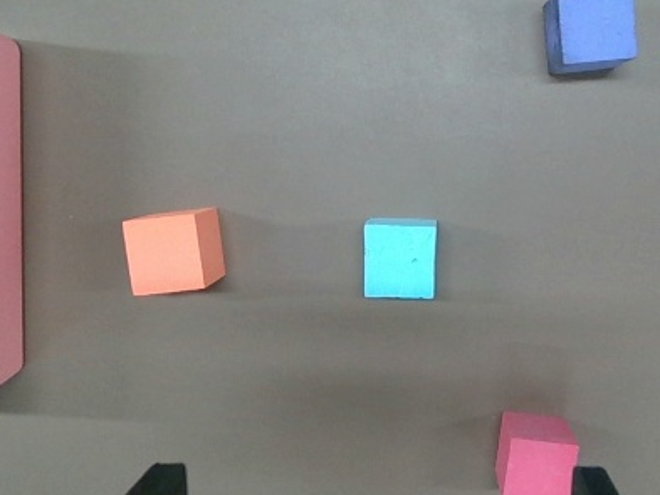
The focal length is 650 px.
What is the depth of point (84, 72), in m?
0.57
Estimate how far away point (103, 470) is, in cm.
62.0
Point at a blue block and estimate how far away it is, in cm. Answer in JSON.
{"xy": [402, 245], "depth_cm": 52.9}
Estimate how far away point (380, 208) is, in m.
0.58
